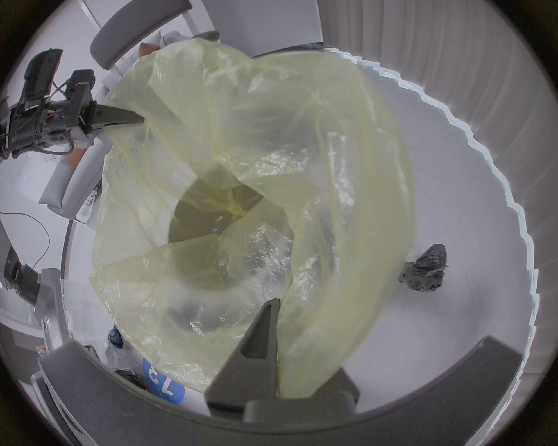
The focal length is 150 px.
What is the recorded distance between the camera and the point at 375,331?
0.942 ft

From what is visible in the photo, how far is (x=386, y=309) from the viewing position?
0.301 m

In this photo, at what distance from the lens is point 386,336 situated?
0.902 feet

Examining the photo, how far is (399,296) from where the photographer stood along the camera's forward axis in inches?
11.87

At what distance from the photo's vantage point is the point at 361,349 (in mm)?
279

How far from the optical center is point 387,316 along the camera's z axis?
0.294 metres
